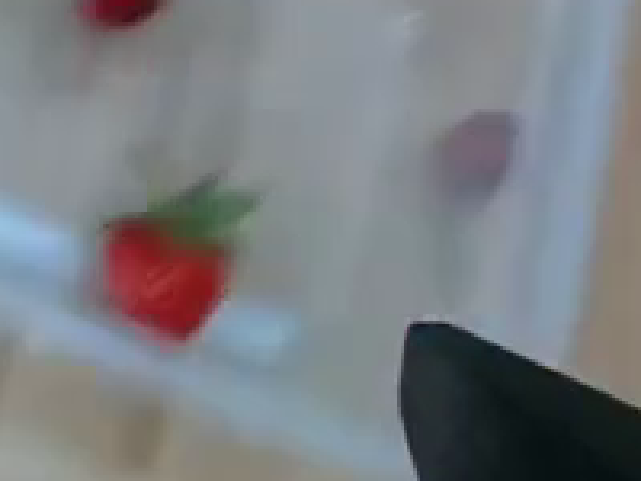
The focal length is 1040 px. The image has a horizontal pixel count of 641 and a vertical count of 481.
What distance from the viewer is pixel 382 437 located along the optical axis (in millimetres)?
291

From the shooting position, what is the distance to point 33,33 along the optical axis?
0.880ft

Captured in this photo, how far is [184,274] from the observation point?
0.255 meters

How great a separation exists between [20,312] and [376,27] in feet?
0.464

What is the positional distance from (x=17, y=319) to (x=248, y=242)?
0.222ft

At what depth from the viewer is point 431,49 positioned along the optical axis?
13.01 inches

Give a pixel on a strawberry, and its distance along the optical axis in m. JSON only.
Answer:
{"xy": [165, 264], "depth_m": 0.256}

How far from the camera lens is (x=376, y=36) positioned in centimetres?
32.2

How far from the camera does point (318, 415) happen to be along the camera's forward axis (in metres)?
0.284

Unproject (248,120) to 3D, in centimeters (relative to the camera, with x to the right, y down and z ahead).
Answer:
(-2.1, -3.4, 29.3)

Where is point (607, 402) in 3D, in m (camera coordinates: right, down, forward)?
(0.023, 0.013, 0.095)

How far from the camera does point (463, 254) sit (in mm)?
318

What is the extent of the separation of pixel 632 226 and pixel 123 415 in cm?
17.6

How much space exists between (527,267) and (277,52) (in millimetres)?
89

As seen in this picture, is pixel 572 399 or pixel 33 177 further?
pixel 33 177

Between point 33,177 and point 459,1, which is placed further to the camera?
point 459,1

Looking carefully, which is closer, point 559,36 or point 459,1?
point 559,36

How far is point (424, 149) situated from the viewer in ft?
1.048
